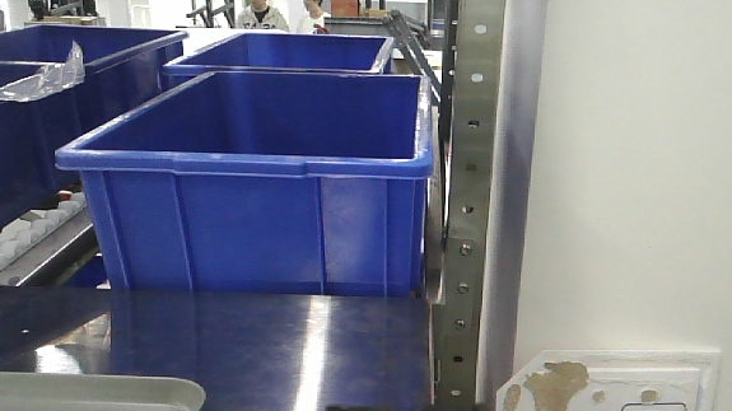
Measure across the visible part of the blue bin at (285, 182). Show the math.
Actual span ~ 32.4 cm
Endpoints: (83, 177), (426, 186)
Span in the image = sqrt((426 - 83)**2 + (186 - 177)**2) = 343 px
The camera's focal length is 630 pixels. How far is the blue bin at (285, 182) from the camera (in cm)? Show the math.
Distance = focal length * actual span / span in the image = 630 * 32.4 / 343 = 59.5 cm
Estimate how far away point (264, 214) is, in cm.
61.1
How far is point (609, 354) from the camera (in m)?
0.87
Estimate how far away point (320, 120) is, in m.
1.00
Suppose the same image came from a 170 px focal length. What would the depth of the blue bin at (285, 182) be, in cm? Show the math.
Distance = focal length * actual span / span in the image = 170 * 32.4 / 343 = 16.1 cm
